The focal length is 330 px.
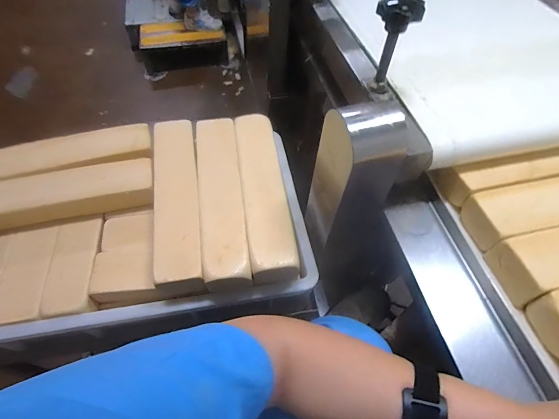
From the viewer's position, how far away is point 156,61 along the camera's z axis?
200.8 cm

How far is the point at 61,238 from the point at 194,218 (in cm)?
26.3

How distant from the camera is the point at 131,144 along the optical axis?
655 millimetres

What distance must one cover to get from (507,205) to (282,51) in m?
0.639

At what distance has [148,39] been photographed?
2.000 metres

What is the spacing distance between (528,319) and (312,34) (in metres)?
0.673

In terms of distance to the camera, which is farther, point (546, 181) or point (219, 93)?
point (219, 93)

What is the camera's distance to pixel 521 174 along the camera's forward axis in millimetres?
515

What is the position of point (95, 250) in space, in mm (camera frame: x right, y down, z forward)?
(-333, 74, 578)

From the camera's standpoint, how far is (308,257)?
59.9 centimetres

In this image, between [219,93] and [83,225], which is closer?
[83,225]

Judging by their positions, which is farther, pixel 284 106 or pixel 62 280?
pixel 284 106

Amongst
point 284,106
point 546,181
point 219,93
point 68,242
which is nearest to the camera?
point 546,181

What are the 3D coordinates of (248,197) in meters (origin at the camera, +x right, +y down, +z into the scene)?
(-0.057, -0.022, 0.585)

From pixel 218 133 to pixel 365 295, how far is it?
0.481 metres

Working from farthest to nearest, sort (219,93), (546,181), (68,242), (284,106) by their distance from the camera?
1. (219,93)
2. (284,106)
3. (68,242)
4. (546,181)

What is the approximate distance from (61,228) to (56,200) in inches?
2.23

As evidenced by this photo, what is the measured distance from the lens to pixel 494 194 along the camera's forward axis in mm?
492

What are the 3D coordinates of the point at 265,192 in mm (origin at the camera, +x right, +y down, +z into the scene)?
(-26, -30, 590)

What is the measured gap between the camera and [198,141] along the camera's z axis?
655mm

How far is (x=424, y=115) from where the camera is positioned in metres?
0.510

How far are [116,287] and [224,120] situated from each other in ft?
1.267

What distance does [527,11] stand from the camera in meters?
0.689
